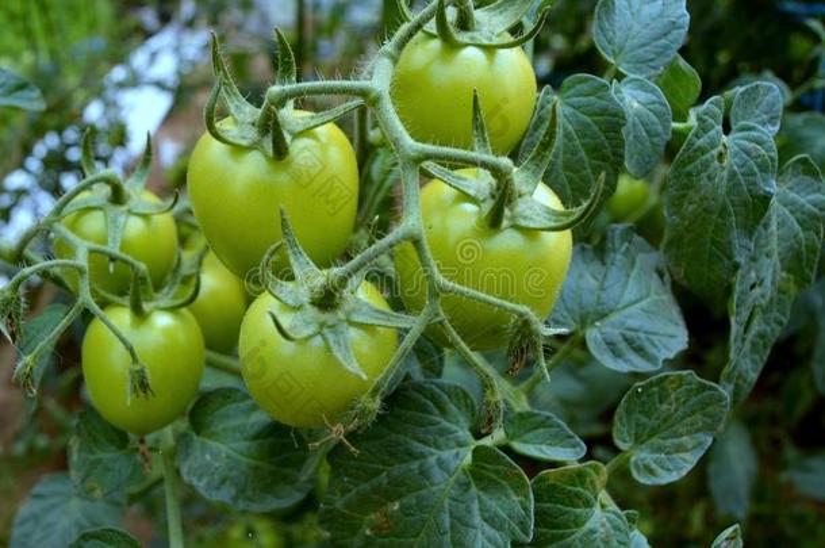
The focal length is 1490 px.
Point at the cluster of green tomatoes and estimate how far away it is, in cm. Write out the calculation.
Location: (323, 240)
Opposite edges: (84, 374), (530, 118)
Span in pixels = √((530 - 84)² + (374 - 118)²) = 514 px
Actual span ≈ 15.4 cm
Depth = focal length × actual span / span in pixels = 1490 × 15.4 / 514 = 44.6 cm
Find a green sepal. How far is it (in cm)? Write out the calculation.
Location: (538, 144)
Opposite edges: (526, 194), (551, 89)
Span in pixels = √((551 - 526)² + (194 - 89)²) = 108 px
Actual span ≈ 3.1 cm
Depth = focal length × actual span / span in pixels = 1490 × 3.1 / 108 = 42.8 cm
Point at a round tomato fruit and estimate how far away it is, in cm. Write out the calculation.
Location: (483, 264)
Opposite edges: (398, 246), (561, 283)
Span in pixels = √((561 - 398)² + (283 - 246)²) = 167 px
Actual span ≈ 4.8 cm
Depth = focal length × actual span / span in pixels = 1490 × 4.8 / 167 = 42.8 cm
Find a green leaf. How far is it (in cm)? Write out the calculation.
Location: (718, 199)
Opposite edges: (699, 294), (745, 88)
Span in pixels = √((745 - 699)² + (294 - 88)²) = 211 px
Actual span ≈ 7.0 cm
Depth = focal length × actual span / span in pixels = 1490 × 7.0 / 211 = 49.4 cm
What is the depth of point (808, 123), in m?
0.630
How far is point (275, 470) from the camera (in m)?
0.513
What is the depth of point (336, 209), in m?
0.450
